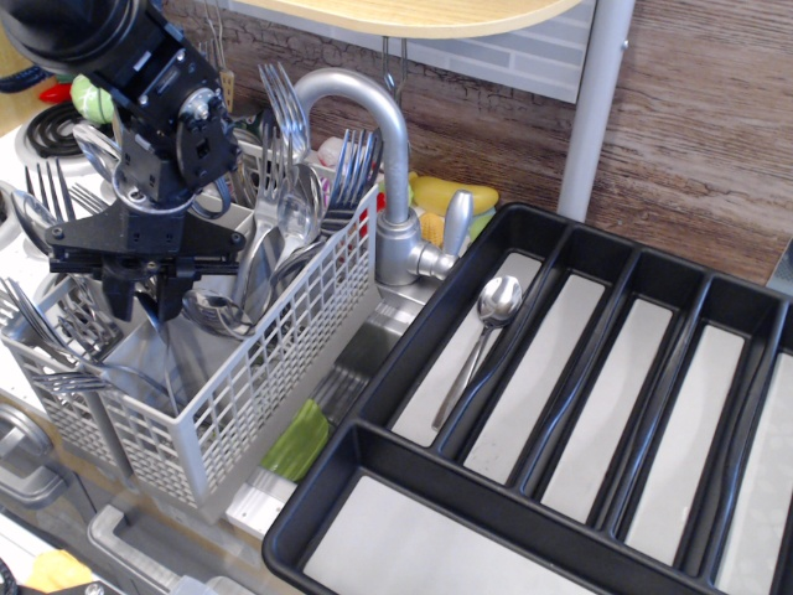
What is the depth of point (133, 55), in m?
0.274
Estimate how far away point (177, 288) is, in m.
0.428
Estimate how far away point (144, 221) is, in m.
0.379
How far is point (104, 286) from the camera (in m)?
0.413
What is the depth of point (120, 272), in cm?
40.7
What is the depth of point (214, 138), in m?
0.343
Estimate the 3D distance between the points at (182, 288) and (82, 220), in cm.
6.4
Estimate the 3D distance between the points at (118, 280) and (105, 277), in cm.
0.7
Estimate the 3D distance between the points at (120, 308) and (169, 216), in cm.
9.4
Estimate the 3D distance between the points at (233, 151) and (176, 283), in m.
0.095
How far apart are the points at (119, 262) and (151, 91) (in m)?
0.147
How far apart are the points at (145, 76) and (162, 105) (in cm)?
1.5
